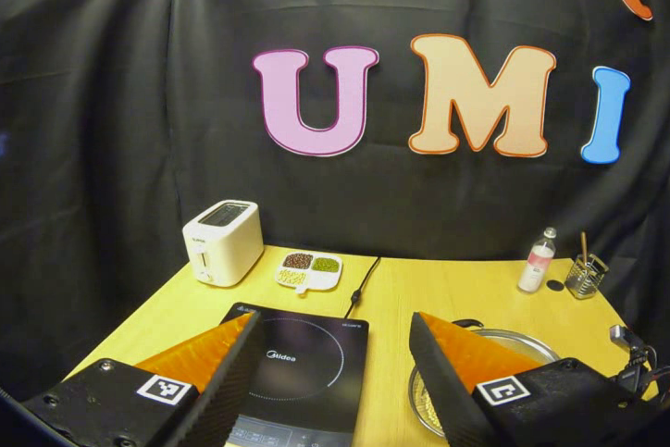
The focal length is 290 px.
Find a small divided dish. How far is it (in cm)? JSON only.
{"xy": [311, 269], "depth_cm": 67.6}
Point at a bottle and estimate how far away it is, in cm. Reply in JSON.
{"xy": [541, 255], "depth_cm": 51.8}
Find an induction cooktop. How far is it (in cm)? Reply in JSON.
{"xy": [298, 411], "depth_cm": 28.2}
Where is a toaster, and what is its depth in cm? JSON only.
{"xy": [224, 237], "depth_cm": 57.7}
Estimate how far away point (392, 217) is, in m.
0.712
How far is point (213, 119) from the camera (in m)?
0.725
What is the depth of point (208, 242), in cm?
56.3
